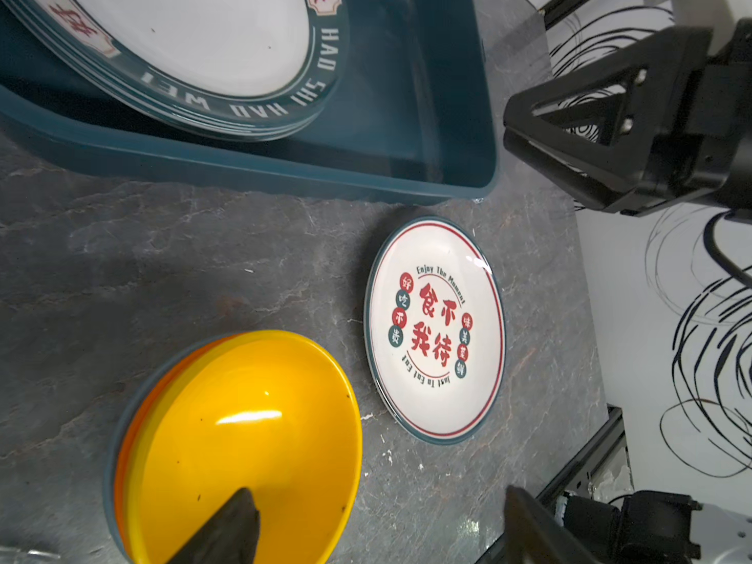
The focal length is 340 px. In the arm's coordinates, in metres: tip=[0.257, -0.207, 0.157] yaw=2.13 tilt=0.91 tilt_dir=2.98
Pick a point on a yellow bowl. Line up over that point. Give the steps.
Yellow bowl: at (254, 421)
Going straight down, the gripper lands at: (232, 439)
Gap right in the image ≈ 0.011 m
Gap up in the image ≈ 0.008 m
Image right, in the arm's axes = (cos(yaw), sin(yaw)) = (cos(2.13), sin(2.13)) = (-0.531, 0.848)
Image up, in the arm's axes = (-sin(yaw), cos(yaw)) = (-0.848, -0.531)
Move = gap right × image right + gap up × image up = 0.011 × (-0.531, 0.848) + 0.008 × (-0.848, -0.531) = (-0.013, 0.005) m
Goal = tip + move = (0.257, -0.207) + (-0.013, 0.005) = (0.244, -0.202) m
Length of the move = √((-0.013)² + 0.005²) = 0.014 m
Lined up already (within 0.02 m)? 0.014 < 0.02, so yes
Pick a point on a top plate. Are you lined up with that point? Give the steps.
Top plate: at (434, 319)
Going straight down, the gripper lands at: (232, 439)
Gap right in the image ≈ 0.197 m
Gap up in the image ≈ 0.079 m
Image right, in the arm's axes = (cos(yaw), sin(yaw)) = (cos(2.13), sin(2.13)) = (-0.531, 0.848)
Image up, in the arm's axes = (-sin(yaw), cos(yaw)) = (-0.848, -0.531)
Move = gap right × image right + gap up × image up = 0.197 × (-0.531, 0.848) + 0.079 × (-0.848, -0.531) = (-0.172, 0.125) m
Goal = tip + move = (0.257, -0.207) + (-0.172, 0.125) = (0.085, -0.082) m
Length of the move = √((-0.172)² + 0.125²) = 0.213 m
Lined up (within 0.02 m)? 0.213 ≥ 0.02, so no
